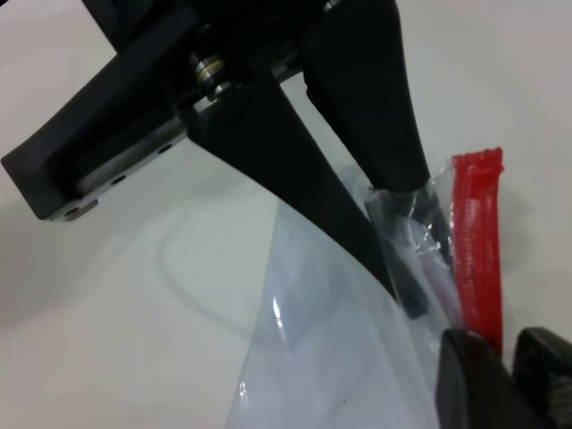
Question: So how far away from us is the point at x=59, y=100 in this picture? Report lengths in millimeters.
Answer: About 456mm

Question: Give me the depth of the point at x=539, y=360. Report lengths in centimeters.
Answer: About 11.4cm

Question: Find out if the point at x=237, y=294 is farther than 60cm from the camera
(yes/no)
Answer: No

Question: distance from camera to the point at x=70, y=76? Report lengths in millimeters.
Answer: About 463mm

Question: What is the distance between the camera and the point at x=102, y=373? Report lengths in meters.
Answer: About 0.347m

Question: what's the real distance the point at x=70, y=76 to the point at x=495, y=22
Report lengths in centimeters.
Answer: About 33.5cm

